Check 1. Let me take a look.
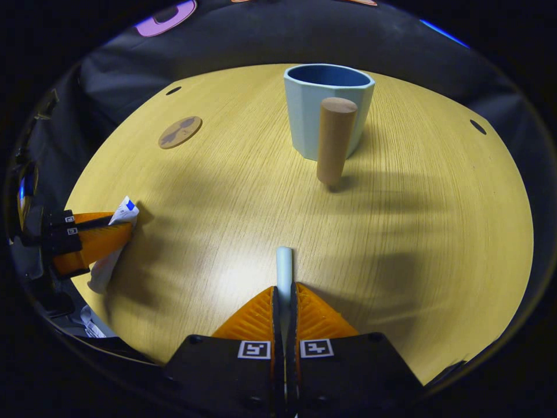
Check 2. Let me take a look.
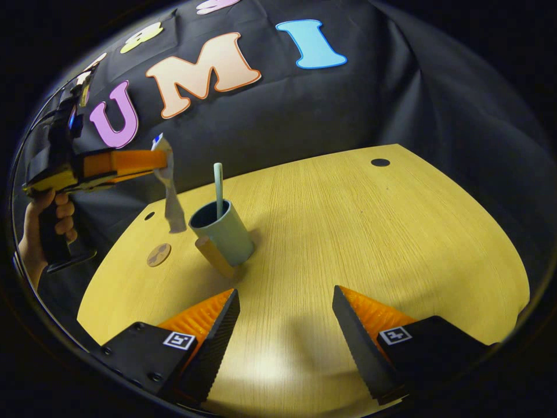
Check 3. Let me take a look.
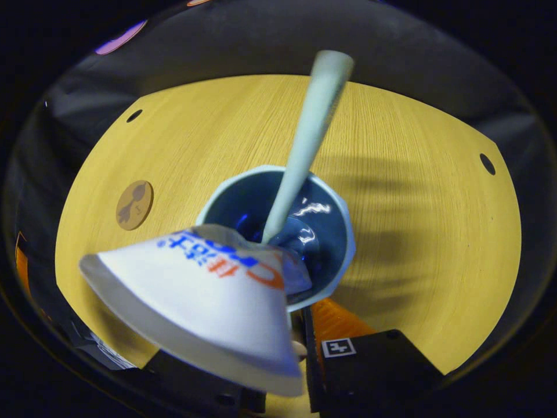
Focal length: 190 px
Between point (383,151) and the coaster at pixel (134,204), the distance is 35.8 cm.
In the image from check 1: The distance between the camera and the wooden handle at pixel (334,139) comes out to 10.4 cm.
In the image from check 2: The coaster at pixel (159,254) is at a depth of 38.7 cm.
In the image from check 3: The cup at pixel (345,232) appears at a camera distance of 8.5 cm.
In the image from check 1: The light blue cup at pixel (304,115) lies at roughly 13.5 cm from the camera.
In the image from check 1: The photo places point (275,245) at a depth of 15.6 cm.
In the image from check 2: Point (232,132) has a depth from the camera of 55.4 cm.
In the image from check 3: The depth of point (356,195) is 18.7 cm.
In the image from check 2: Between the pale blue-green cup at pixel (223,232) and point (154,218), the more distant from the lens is point (154,218).
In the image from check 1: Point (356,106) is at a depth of 8.4 cm.
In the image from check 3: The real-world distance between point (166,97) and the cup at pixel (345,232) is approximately 55.4 cm.
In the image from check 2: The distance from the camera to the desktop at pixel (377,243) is 24.4 cm.
